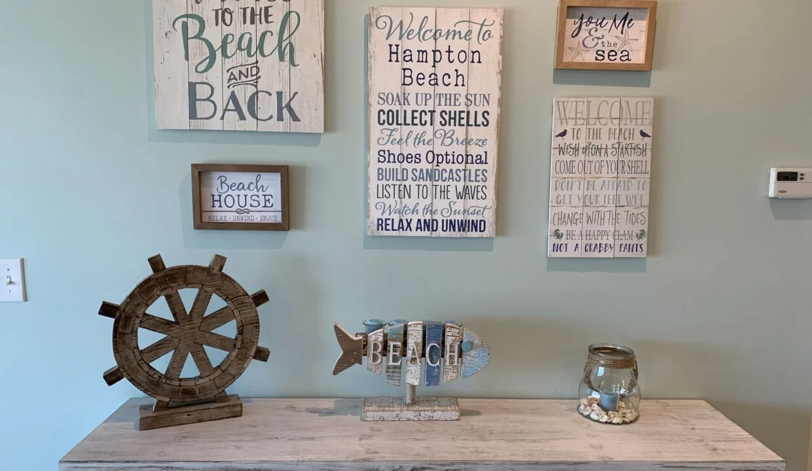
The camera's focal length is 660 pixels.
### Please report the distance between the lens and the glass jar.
Roughly 1.63 meters.

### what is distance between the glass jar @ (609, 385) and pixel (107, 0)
Roughly 1.56 meters.

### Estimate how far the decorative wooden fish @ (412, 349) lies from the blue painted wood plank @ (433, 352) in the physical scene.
Roughly 0.05 meters.

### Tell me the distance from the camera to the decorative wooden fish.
Roughly 1.58 meters.

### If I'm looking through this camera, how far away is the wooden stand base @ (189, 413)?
Roughly 1.55 meters.

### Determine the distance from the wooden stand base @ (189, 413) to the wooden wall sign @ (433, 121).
Roughly 0.92 meters.

